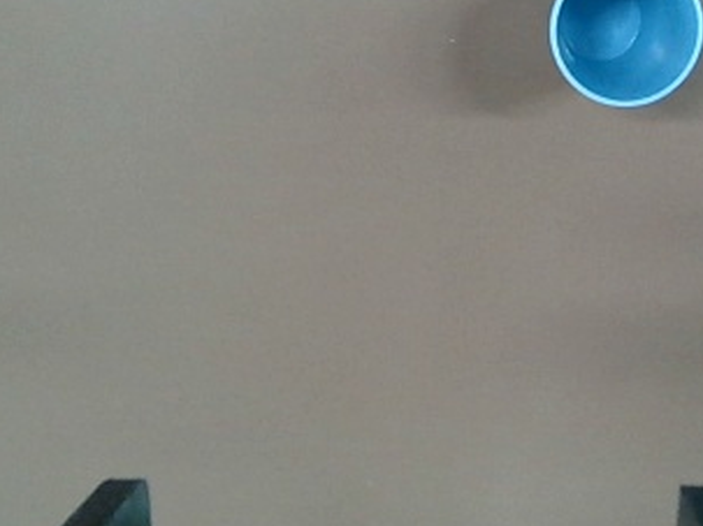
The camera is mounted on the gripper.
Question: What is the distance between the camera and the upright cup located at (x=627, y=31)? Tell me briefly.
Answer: The upright cup located at (x=627, y=31) appears at a camera distance of 52.5 cm.

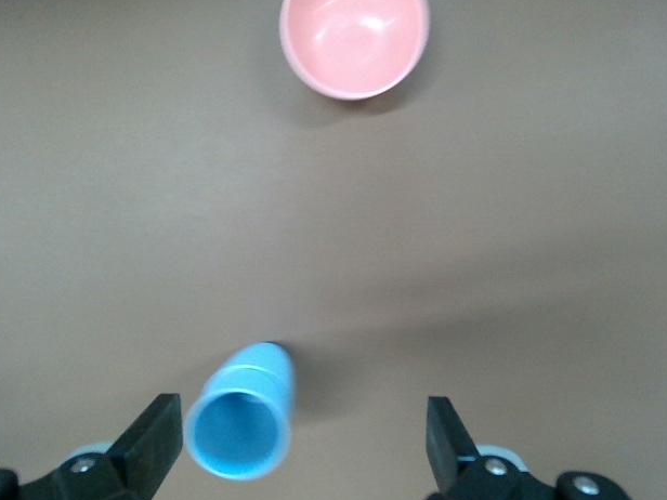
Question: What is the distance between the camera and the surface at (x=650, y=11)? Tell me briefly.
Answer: The surface at (x=650, y=11) appears at a camera distance of 44.0 cm.

